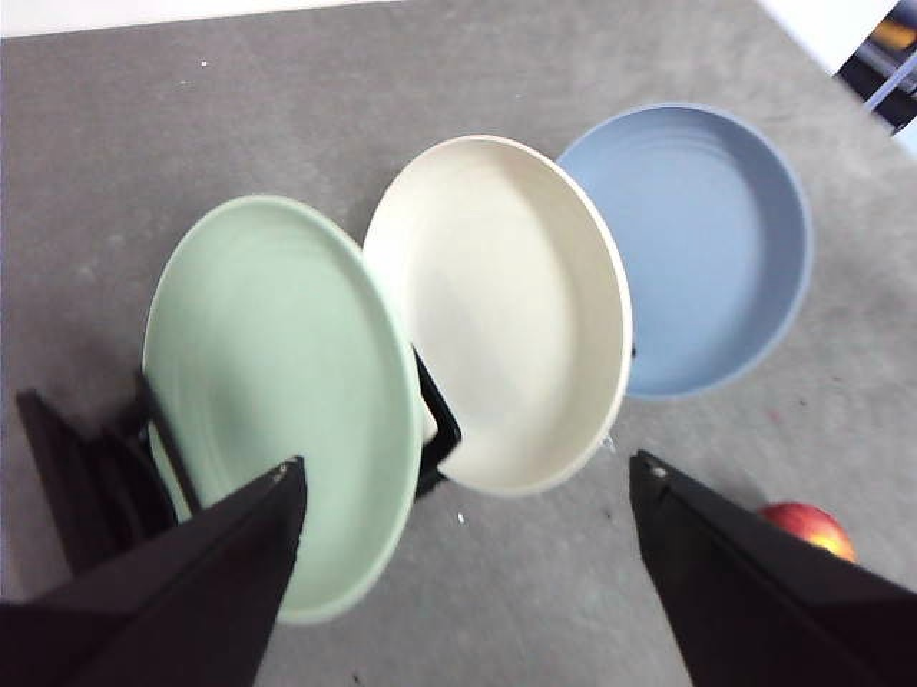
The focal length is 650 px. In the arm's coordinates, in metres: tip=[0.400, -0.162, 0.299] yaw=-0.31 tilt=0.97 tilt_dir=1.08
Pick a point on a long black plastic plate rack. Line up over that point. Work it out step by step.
Long black plastic plate rack: at (446, 425)
Where the gripper would land: (338, 670)
Error right in the picture ~ 0.041 m
Error up in the picture ~ 0.117 m
Picture right, in the arm's axes = (cos(yaw), sin(yaw)) = (cos(-0.31), sin(-0.31)) = (0.952, -0.305)
Picture up, in the arm's axes = (-sin(yaw), cos(yaw)) = (0.305, 0.952)
Move = error right * picture right + error up * picture up = 0.041 * (0.952, -0.305) + 0.117 * (0.305, 0.952) = (0.075, 0.099) m
Goal = tip + move = (0.400, -0.162) + (0.075, 0.099) = (0.475, -0.063) m
Length of the move = sqrt(0.075**2 + 0.099**2) = 0.124 m
Lined up to begin with (within 0.02 m)? 0.124 >= 0.02, so no
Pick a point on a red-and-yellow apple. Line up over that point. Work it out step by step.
Red-and-yellow apple: at (811, 525)
Where the gripper would land: (338, 670)
Error right in the picture ~ 0.286 m
Error up in the picture ~ 0.085 m
Picture right, in the arm's axes = (cos(yaw), sin(yaw)) = (cos(-0.31), sin(-0.31)) = (0.952, -0.305)
Picture up, in the arm's axes = (-sin(yaw), cos(yaw)) = (0.305, 0.952)
Move = error right * picture right + error up * picture up = 0.286 * (0.952, -0.305) + 0.085 * (0.305, 0.952) = (0.298, -0.006) m
Goal = tip + move = (0.400, -0.162) + (0.298, -0.006) = (0.698, -0.168) m
Length of the move = sqrt(0.298**2 + (-0.006)**2) = 0.298 m
Lined up to begin with (within 0.02 m)? 0.298 >= 0.02, so no
